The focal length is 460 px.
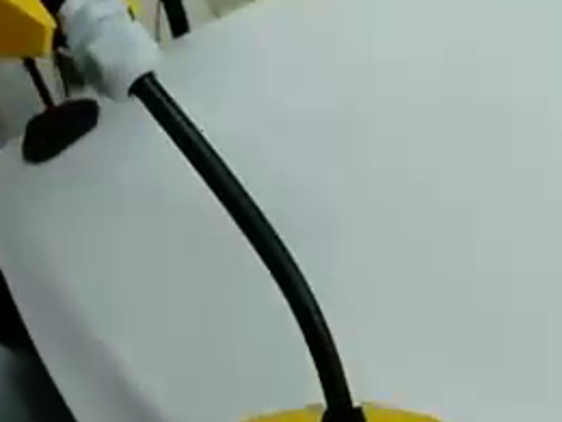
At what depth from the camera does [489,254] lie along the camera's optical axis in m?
0.276

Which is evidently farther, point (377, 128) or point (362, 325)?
point (377, 128)

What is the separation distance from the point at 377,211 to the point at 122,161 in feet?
0.794

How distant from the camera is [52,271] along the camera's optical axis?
32.9 centimetres

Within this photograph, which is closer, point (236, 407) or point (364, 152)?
point (236, 407)

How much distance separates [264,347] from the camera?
0.261 meters

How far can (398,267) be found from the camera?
28.4 centimetres

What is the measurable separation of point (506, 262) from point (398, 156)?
12.7cm

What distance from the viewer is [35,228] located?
36.8 centimetres

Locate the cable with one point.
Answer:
(241,213)

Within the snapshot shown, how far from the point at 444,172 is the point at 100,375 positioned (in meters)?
0.285

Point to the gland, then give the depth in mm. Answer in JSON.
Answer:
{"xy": [111, 37], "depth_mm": 102}

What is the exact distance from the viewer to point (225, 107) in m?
0.448

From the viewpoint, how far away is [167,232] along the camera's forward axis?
1.111 feet

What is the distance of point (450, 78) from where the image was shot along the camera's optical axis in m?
0.426

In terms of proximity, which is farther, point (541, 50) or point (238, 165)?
point (541, 50)

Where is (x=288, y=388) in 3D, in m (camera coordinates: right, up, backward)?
(0.003, -0.098, -0.241)

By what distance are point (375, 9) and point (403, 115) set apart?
0.259m

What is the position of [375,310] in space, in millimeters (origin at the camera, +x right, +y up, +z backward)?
(55, -60, -265)
